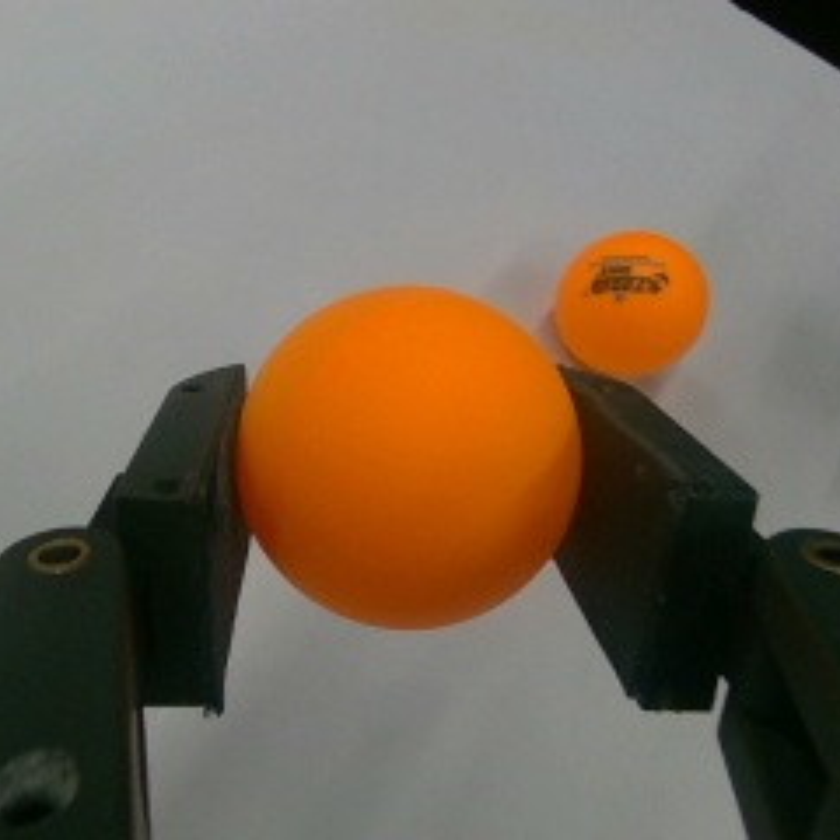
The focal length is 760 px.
The width across the orange ball at <407, 442> works out to 40 mm.
